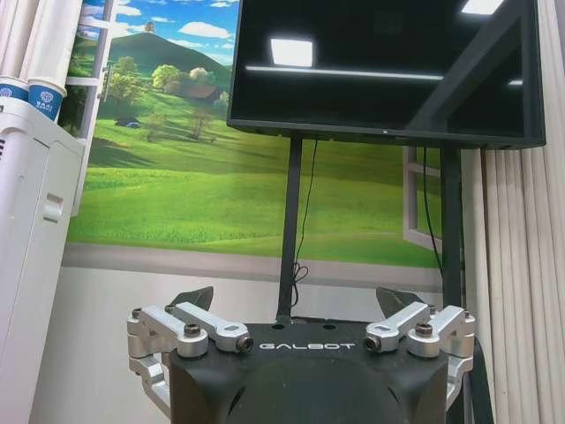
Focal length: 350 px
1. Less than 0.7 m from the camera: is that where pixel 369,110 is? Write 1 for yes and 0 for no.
0
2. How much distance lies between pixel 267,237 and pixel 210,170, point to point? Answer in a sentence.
Pixel 267,237 and pixel 210,170 sit about 0.32 m from each other.
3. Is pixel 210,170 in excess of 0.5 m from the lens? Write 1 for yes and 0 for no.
1
